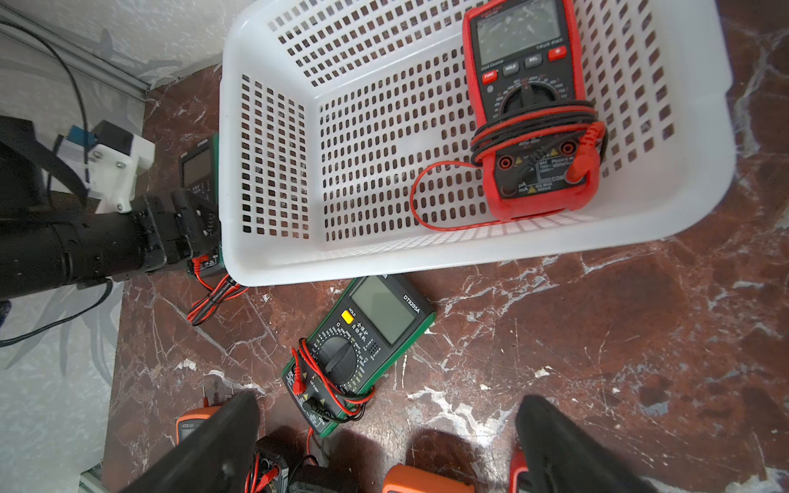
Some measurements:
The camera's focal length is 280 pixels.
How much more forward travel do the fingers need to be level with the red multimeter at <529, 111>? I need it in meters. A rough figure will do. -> 0.15 m along the approach axis.
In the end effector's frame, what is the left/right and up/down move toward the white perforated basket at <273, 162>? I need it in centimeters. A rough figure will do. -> You'd move 13 cm to the left and 3 cm up.
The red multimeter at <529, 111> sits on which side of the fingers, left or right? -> I'm going with right.
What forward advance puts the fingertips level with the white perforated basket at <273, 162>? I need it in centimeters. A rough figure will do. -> It's 26 cm.
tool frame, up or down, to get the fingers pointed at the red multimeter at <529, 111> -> In the gripper frame, pointing straight at the red multimeter at <529, 111> requires the gripper to move up.
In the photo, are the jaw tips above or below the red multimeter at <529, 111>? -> In the photo, the jaw tips are below the red multimeter at <529, 111>.
